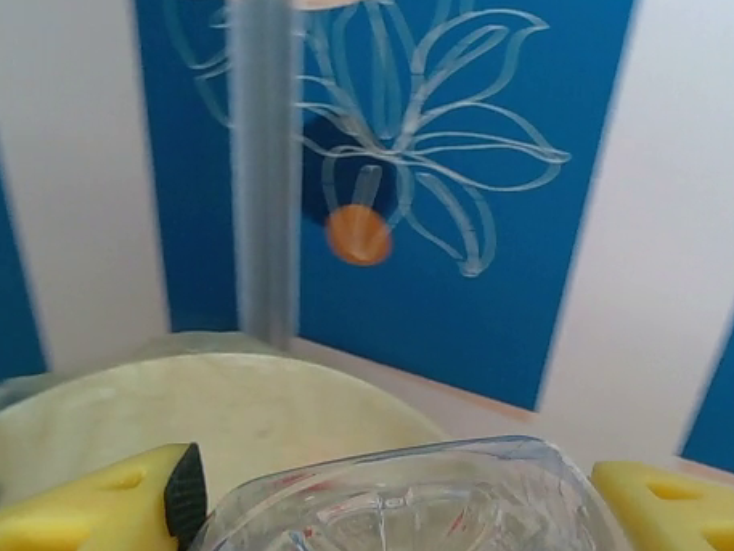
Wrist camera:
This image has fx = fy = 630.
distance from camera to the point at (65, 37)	352 millimetres
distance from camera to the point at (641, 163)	441 millimetres
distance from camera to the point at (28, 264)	369 millimetres
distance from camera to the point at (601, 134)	444 millimetres
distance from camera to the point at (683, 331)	485 millimetres
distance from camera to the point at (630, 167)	446 millimetres
